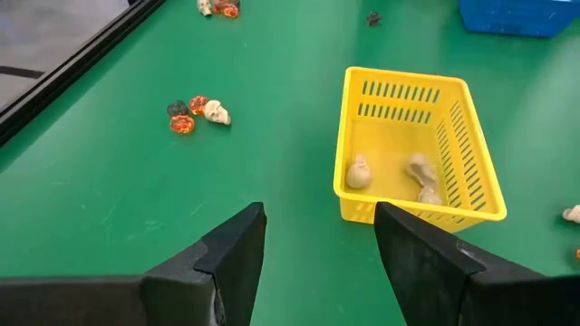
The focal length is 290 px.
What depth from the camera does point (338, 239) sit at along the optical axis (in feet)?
0.77

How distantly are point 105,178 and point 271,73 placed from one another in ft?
0.72

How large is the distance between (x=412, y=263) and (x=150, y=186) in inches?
9.55

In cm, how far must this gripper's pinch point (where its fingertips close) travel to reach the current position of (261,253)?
2.6

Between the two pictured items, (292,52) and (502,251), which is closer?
(502,251)

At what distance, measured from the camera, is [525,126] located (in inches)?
12.56

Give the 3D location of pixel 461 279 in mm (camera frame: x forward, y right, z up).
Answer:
(59, 34, -23)

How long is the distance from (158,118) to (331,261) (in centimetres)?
23.4

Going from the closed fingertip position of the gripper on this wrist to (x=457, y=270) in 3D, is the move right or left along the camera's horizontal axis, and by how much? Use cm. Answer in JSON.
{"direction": "right", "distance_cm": 2.4}

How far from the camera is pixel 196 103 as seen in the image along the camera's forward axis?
31.8 cm

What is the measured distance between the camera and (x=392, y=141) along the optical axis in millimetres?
298

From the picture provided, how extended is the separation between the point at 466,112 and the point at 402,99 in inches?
2.36

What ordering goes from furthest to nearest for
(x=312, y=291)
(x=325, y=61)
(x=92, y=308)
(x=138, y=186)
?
1. (x=325, y=61)
2. (x=138, y=186)
3. (x=312, y=291)
4. (x=92, y=308)

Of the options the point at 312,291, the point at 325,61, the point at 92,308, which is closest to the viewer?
the point at 92,308

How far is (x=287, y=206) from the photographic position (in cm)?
25.3

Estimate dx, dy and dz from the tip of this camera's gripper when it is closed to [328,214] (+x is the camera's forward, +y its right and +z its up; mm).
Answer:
(139, 20, -22)

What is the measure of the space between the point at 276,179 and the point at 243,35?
10.33 inches

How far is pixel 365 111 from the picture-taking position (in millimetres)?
309

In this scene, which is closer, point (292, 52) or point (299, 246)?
point (299, 246)

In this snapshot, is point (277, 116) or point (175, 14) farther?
point (175, 14)

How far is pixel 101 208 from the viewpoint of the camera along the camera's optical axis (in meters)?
0.25

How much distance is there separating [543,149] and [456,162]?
12.5 cm

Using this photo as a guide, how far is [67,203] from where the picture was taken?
24.8 centimetres

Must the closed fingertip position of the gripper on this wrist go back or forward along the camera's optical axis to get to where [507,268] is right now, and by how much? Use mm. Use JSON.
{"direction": "back", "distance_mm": 50}

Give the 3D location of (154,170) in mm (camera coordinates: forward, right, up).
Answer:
(273, -129, -4)

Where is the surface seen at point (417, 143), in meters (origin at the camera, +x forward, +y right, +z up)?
(0.296, 0.126, 0.023)

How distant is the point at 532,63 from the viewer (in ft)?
1.30
